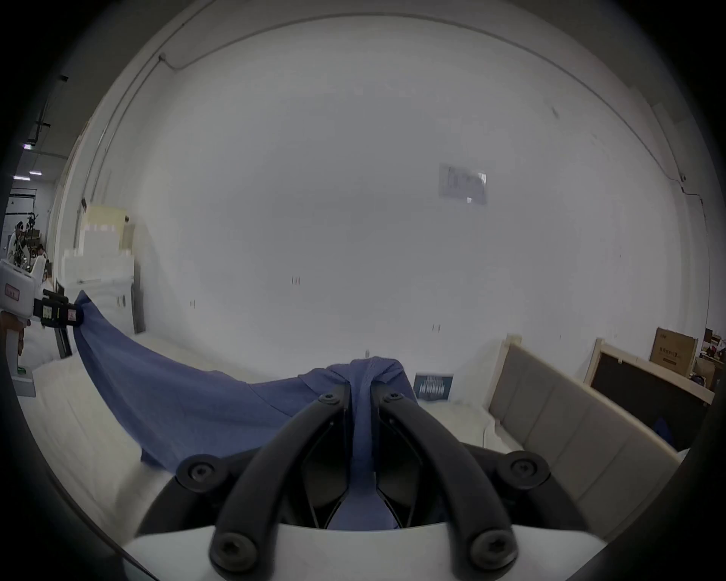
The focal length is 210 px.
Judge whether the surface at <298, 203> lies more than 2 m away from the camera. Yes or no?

No.

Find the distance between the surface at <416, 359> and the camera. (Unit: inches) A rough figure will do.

The camera is 34 in from the surface at <416, 359>.

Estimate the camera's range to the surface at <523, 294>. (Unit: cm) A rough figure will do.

The camera is 80 cm from the surface at <523, 294>.

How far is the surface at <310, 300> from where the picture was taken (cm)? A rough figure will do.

Maybe 89 cm.

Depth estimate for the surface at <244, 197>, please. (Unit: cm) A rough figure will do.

88 cm from the camera.

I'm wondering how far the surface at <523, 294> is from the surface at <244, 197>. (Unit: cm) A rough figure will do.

Somewhere around 138 cm.

